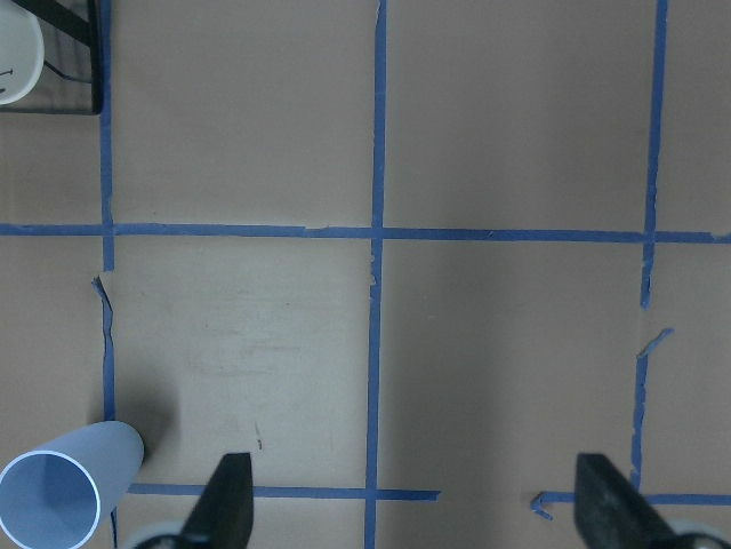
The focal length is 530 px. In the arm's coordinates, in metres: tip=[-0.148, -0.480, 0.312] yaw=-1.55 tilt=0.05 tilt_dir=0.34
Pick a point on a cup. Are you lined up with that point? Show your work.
Cup: pixel (59, 488)
Spot straight below the gripper: (388, 319)
Gap right in the picture ≈ -0.275 m
Gap up in the picture ≈ -0.134 m
Picture right, in the arm's axes = (cos(yaw), sin(yaw)) = (cos(-1.55), sin(-1.55)) = (0.021, -1.000)
Picture up, in the arm's axes = (-sin(yaw), cos(yaw)) = (1.000, 0.021)
Move = gap right * picture right + gap up * picture up = -0.275 * (0.021, -1.000) + (-0.134) * (1.000, 0.021) = (-0.140, 0.272) m
New position = tip + move = (-0.148, -0.480) + (-0.140, 0.272) = (-0.288, -0.208) m
Distance to move = sqrt((-0.140)^2 + 0.272^2) = 0.306 m
Lined up (within 0.02 m)? 0.306 >= 0.02, so no
